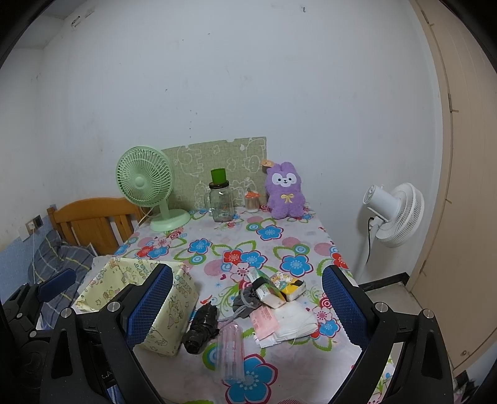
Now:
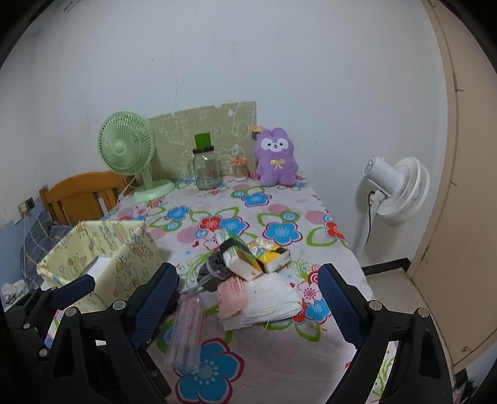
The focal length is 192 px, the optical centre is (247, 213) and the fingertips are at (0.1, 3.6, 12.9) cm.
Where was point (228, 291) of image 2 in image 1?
[261, 318]
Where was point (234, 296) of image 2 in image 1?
[267, 321]
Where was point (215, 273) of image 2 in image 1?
[249, 304]
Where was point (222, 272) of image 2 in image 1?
[255, 303]
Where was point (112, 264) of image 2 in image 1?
[166, 304]
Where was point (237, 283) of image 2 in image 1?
[268, 311]
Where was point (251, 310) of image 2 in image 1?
[281, 332]
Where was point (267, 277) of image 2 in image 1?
[289, 305]
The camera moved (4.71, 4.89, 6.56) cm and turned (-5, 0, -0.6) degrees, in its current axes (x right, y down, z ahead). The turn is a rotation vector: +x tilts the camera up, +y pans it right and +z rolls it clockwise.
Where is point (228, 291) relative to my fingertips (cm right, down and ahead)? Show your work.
Same point in image 1: (261, 318)
Lens distortion: too large to triangulate
Depth by eye ≈ 23.6 cm
Right of the camera ≈ -2.5 cm
Down from the camera ≈ 10.3 cm
Offset = (right, down, depth) - fingertips = (-2.5, 10.3, 23.6) - (0.1, 3.6, 12.9) = (-2.6, 6.7, 10.7) cm
Between the fingers? no
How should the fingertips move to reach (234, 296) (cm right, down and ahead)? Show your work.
Same point in image 1: (267, 321)
Lens distortion: too large to triangulate
Depth by eye ≈ 22.2 cm
Right of the camera ≈ -1.6 cm
Down from the camera ≈ 10.3 cm
Offset = (right, down, depth) - fingertips = (-1.6, 10.3, 22.2) - (0.1, 3.6, 12.9) = (-1.7, 6.7, 9.3) cm
Between the fingers? no
